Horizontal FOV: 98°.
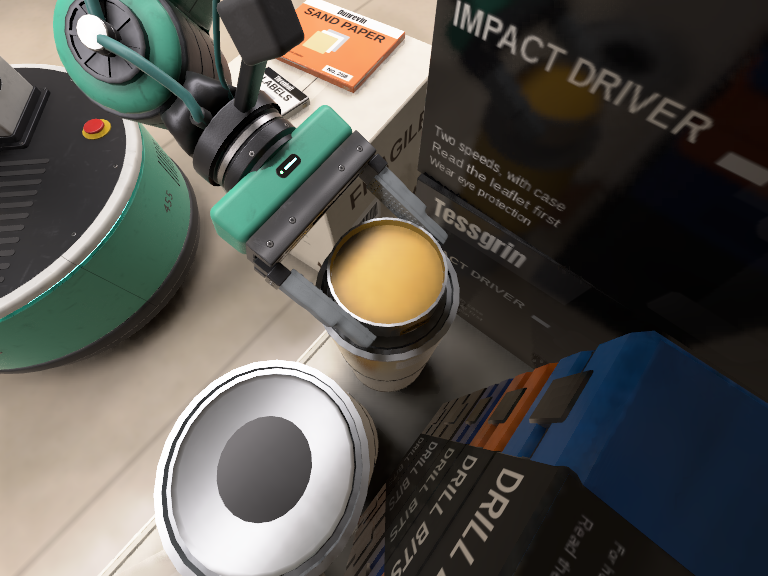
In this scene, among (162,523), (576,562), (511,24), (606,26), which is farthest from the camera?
(162,523)

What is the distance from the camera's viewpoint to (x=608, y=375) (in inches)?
4.31

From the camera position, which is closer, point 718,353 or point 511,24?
point 511,24

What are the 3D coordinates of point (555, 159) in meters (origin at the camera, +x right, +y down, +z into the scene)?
(0.121, -0.091, 0.234)

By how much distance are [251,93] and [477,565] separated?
0.23m

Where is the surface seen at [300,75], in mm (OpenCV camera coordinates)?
(-136, -347, 542)

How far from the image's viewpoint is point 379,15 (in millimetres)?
1149

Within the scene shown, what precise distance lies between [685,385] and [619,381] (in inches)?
0.72

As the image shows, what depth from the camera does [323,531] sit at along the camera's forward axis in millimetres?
221

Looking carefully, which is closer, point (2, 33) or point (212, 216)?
point (212, 216)

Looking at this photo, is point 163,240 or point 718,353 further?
point 163,240

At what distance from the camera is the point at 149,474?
62.1 cm

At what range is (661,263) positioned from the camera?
0.24 metres

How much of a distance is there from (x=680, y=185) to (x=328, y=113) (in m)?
0.22

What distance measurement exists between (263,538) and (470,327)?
409mm

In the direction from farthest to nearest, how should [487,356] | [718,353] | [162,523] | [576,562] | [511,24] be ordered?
[487,356]
[718,353]
[162,523]
[511,24]
[576,562]

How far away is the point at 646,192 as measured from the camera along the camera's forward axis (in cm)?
20.9

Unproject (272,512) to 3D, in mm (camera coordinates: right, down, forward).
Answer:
(-76, 152, 225)

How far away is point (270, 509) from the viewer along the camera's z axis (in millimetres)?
226

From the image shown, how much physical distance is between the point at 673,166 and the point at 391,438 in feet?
1.45

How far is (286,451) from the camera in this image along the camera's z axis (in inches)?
9.43

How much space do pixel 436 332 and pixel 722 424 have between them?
184mm

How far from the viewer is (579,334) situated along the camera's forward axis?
14.57 inches
